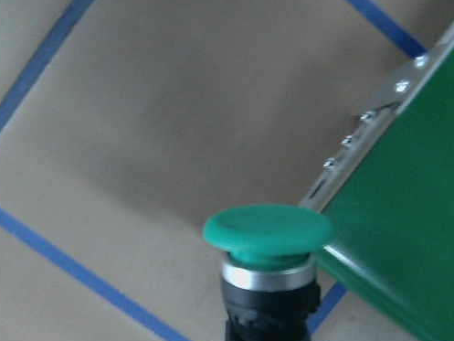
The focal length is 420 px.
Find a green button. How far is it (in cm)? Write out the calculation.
Pixel: (266, 238)
Edges: (205, 237), (332, 237)
Apparent span = 332 - 205 = 127 px
Actual span ≈ 4.1 cm
Depth = focal length × actual span / apparent span = 420 × 4.1 / 127 = 13.6 cm
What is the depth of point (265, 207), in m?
0.156
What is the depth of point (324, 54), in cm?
26.6
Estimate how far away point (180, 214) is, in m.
0.276
